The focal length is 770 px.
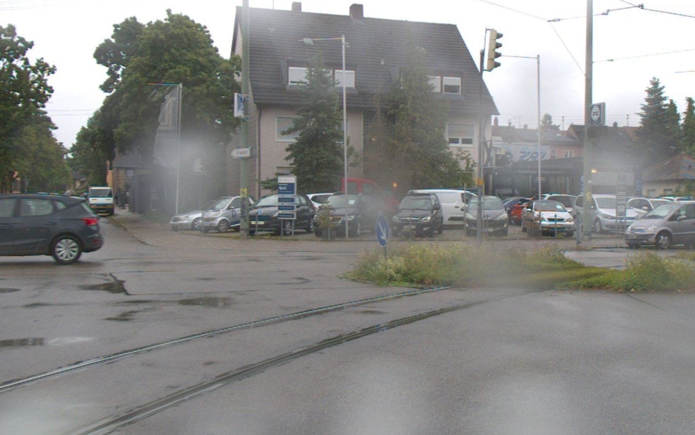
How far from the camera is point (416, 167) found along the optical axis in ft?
150

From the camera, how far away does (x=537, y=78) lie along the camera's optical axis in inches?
1188

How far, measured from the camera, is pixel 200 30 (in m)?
44.3

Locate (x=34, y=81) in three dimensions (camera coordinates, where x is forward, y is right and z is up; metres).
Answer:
(48.20, -19.24, 7.98)

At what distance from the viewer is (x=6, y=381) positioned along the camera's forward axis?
6.43 metres

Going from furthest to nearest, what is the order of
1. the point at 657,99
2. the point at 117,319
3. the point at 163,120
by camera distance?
1. the point at 657,99
2. the point at 163,120
3. the point at 117,319

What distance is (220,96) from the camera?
42.0m

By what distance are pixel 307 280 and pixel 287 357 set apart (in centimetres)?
665

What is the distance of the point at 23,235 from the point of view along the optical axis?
17.1 m

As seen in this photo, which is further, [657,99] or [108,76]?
[657,99]

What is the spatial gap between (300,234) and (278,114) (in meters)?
17.5

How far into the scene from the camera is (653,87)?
73141mm

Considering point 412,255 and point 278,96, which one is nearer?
point 412,255

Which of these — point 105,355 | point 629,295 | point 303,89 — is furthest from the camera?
point 303,89

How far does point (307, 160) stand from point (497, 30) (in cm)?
2135

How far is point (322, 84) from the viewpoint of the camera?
42.7 m

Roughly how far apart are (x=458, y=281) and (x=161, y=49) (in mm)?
34878

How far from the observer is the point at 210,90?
138 ft

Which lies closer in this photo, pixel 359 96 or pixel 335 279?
pixel 335 279

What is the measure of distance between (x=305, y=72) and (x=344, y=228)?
21018 mm

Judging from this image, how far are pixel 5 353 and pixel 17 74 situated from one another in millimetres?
43141

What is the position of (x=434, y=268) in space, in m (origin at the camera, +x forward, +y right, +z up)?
(14.28, 1.60, -0.89)

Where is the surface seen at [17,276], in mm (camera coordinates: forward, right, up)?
(14606, -6084, -1037)
